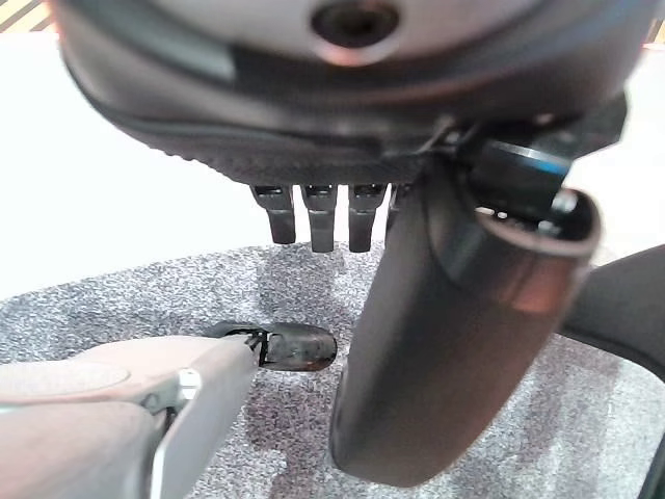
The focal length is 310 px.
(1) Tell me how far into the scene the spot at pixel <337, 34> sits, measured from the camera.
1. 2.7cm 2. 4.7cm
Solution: 2
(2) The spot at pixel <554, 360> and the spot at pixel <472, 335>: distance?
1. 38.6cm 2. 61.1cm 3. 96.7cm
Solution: 2
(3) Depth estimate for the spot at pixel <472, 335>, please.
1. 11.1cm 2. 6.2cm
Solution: 2
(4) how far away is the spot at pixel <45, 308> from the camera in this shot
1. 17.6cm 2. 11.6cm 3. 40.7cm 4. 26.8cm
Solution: 3
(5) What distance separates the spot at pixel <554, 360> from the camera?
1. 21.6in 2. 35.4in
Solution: 1
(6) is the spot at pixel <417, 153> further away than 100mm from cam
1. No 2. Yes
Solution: 1
